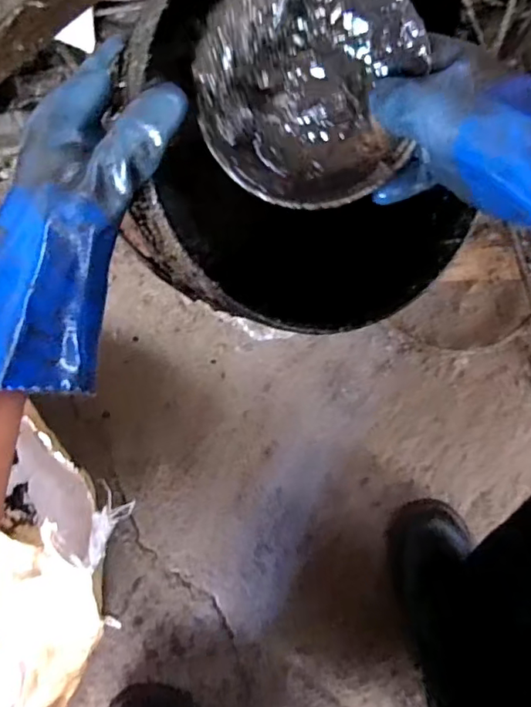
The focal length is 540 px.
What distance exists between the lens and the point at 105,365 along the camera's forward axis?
2.363 feet

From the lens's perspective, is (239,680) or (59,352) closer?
(59,352)

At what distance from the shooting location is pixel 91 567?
0.554 meters

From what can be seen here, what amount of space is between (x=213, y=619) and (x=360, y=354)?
1.224 ft

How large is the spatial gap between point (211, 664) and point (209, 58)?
0.637 m

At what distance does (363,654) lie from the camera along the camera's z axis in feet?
2.175

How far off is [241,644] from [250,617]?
0.030 metres

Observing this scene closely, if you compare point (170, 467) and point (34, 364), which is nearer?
point (34, 364)

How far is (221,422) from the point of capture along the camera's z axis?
2.340ft

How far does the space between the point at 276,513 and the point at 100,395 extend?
273mm

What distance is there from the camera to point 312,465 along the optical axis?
0.707 m

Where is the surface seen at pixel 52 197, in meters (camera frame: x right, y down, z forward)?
(-0.122, -0.090, 0.303)

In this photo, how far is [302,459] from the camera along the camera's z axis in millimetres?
707

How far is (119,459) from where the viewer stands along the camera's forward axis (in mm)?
702

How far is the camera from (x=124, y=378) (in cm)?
72.1

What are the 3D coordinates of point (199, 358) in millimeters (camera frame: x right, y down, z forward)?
(-90, 5, 732)

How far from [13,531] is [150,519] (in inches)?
6.33

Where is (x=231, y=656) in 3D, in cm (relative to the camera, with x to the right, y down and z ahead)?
(-4.0, 35.1, 65.4)

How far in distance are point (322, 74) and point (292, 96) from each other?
1.00 inches

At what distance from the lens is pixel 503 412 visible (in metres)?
0.721

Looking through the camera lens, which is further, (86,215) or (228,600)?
(228,600)
